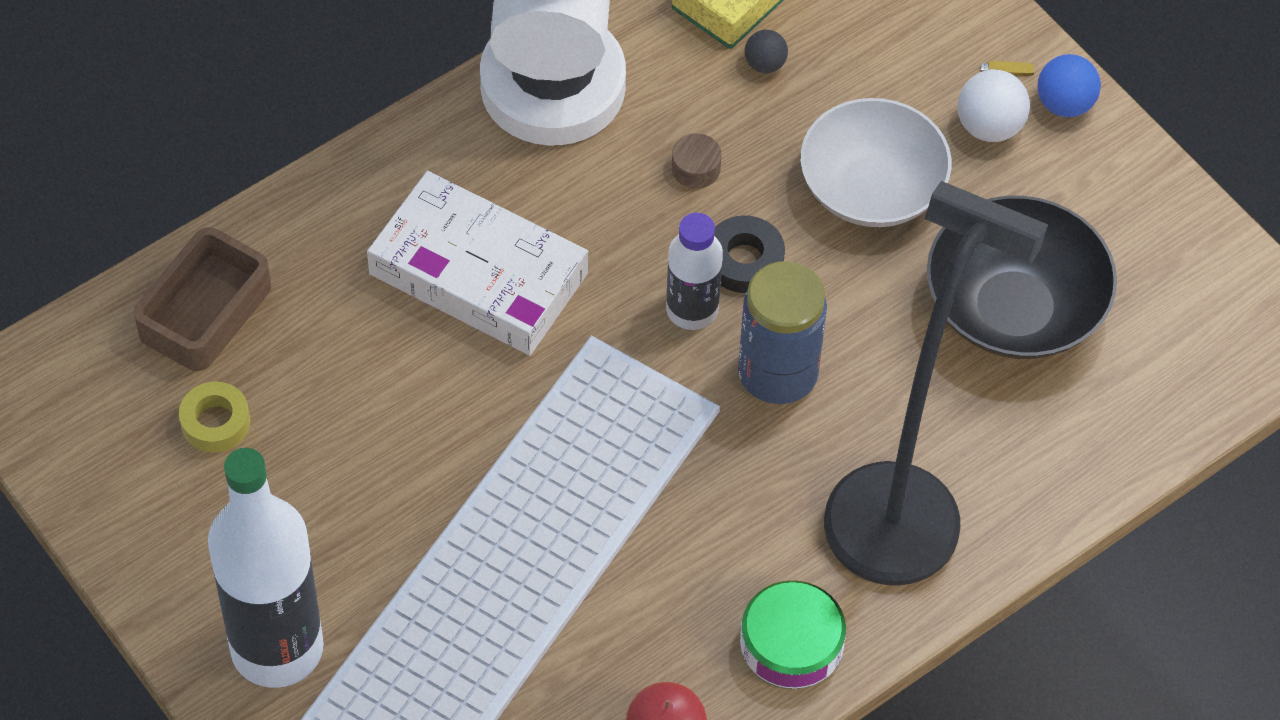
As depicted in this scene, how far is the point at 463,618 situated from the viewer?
2622 millimetres

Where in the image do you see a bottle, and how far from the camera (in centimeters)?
(694, 273), 271.3 centimeters

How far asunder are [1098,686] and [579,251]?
3.040ft

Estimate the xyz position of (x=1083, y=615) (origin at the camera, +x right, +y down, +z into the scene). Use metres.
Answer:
(0.475, 0.274, 3.440)

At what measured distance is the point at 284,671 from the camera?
258.3 cm

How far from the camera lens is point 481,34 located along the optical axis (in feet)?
12.553

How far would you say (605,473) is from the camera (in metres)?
2.698

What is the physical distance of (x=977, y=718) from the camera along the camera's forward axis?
11.072 feet

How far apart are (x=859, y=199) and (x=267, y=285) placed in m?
0.529

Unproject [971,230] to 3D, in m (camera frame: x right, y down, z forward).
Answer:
(0.253, -0.099, 2.453)

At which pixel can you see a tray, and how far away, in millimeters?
[202,299], 2793 millimeters

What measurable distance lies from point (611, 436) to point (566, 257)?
172mm

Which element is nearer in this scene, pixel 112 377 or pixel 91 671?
pixel 112 377

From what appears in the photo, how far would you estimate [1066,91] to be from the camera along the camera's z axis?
2.870m

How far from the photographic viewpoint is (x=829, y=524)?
8.771 ft

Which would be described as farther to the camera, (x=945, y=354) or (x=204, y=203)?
(x=204, y=203)

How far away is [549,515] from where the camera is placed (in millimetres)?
2672

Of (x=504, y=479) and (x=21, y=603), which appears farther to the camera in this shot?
(x=21, y=603)

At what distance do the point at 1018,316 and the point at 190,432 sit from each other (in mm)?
721
